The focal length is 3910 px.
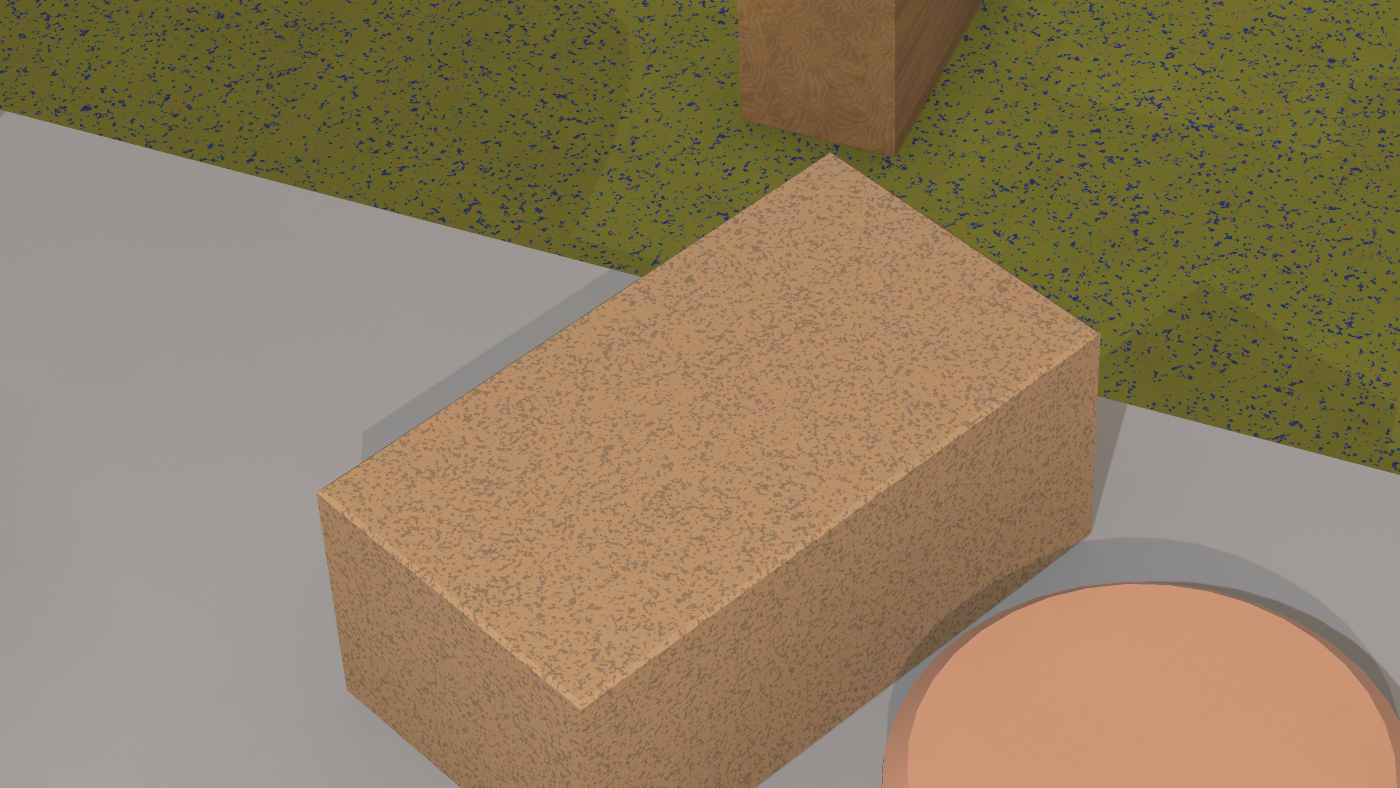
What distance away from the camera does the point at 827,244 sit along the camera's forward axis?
68.1cm

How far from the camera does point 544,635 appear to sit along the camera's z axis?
24.40 inches

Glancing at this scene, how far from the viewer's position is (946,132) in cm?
206.7

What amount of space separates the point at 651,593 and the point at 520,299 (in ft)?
0.446

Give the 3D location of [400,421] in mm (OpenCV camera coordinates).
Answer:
(-56, 5, 727)

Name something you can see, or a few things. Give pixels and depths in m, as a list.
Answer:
- box (717, 503): 0.638 m

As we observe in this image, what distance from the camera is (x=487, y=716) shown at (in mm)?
639

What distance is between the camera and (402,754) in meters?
0.671

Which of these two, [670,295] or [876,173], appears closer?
[670,295]

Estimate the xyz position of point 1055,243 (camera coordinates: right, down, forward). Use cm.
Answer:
(18.2, -7.7, 200.4)

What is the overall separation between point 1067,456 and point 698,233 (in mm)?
1345

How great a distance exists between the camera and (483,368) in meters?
0.736

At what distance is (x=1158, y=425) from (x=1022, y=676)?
3.98 inches

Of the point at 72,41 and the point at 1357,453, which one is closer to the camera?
the point at 1357,453

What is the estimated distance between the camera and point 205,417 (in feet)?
2.393

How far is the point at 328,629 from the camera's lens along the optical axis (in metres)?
0.691

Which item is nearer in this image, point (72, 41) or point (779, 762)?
point (779, 762)

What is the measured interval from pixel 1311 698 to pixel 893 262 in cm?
10.9
